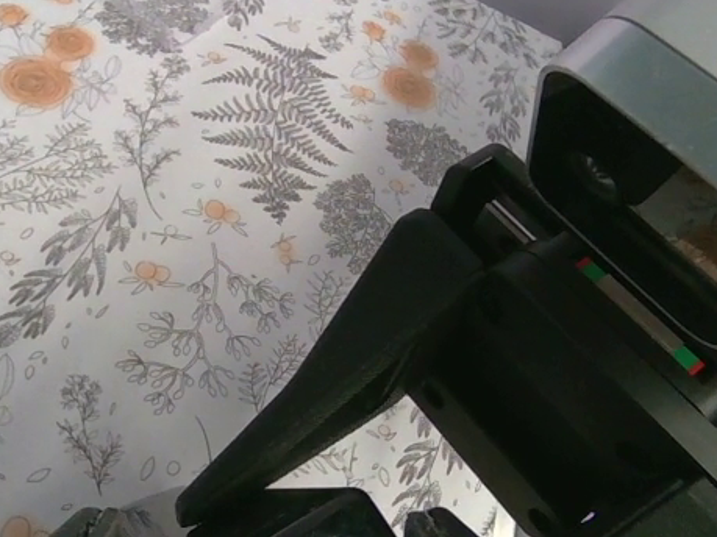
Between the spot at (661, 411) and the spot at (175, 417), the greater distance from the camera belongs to the spot at (175, 417).
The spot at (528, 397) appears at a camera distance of 15.8 centimeters.
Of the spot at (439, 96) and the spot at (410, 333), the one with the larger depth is the spot at (439, 96).
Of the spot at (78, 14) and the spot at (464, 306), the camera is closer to the spot at (464, 306).
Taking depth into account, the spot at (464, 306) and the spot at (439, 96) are 37.7 centimeters apart.
